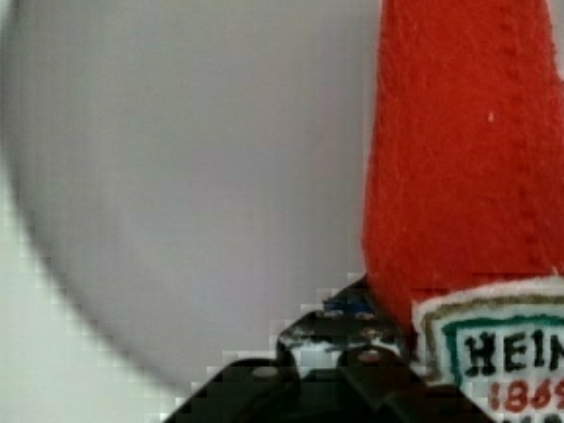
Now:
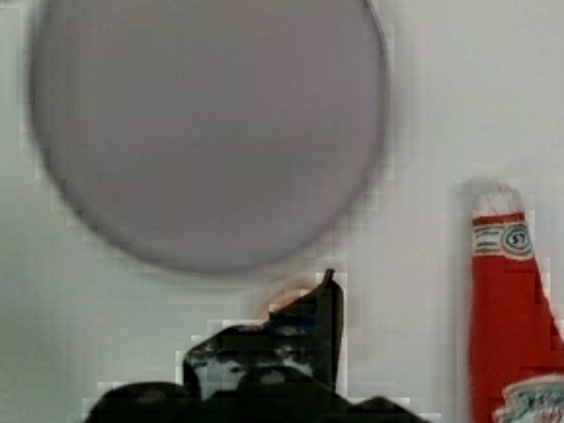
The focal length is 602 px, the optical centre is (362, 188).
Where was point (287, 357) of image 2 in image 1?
on the gripper
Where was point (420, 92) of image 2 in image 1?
out of view
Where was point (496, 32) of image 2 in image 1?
out of view
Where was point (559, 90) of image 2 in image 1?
out of view
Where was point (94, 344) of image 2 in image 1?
out of view
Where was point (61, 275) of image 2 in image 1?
out of view
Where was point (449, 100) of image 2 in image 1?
out of view
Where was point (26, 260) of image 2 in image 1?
out of view
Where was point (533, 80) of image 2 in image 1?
out of view
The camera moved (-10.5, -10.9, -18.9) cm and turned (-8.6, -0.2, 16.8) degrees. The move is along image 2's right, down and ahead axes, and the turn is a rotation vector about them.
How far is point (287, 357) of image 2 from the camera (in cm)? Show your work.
Same point in image 1: it moves with the camera, so can't triangulate
Depth by eye: about 11.1 cm
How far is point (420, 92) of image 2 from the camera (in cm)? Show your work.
Same point in image 1: out of view, so can't triangulate
Depth by eye: about 37.5 cm
